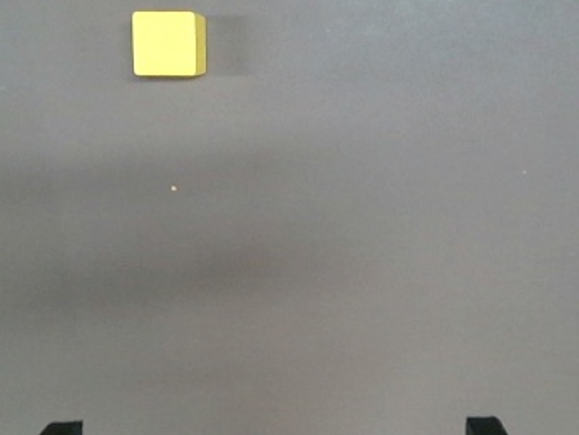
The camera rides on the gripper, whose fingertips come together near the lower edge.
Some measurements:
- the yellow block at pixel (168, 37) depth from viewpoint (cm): 50.4
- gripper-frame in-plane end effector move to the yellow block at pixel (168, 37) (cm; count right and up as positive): -10.3, 14.2
